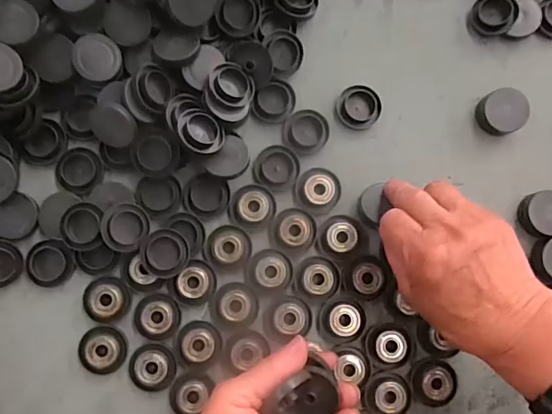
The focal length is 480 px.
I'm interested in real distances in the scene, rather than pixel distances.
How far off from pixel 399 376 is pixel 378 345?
0.028 metres

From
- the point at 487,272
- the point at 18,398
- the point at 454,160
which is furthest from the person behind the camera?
the point at 454,160

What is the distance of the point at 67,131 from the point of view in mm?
339

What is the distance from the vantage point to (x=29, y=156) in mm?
335

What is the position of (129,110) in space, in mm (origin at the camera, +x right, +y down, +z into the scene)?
(-98, -64, 316)

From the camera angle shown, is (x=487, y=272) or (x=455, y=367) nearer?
(x=487, y=272)

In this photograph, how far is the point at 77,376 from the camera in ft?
1.056

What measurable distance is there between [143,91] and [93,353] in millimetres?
180

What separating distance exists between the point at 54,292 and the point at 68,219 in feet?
0.182

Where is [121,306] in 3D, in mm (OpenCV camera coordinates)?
(-107, 69, 329)

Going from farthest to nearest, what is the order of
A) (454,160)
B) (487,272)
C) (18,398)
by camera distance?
(454,160) → (18,398) → (487,272)

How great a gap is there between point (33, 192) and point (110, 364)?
0.132 m

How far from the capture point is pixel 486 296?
26.4 cm

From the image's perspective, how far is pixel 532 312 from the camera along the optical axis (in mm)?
265

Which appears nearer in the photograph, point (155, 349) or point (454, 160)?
point (155, 349)

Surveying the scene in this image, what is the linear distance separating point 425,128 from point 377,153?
0.042 meters

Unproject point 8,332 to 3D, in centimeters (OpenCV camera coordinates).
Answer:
(-18.8, 8.8, 32.8)

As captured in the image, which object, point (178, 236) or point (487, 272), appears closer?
point (487, 272)

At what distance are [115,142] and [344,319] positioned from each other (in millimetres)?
202

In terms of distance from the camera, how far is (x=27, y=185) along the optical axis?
0.334m

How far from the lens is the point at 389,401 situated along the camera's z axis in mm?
335

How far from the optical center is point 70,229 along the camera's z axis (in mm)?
323

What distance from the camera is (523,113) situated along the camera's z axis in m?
0.361
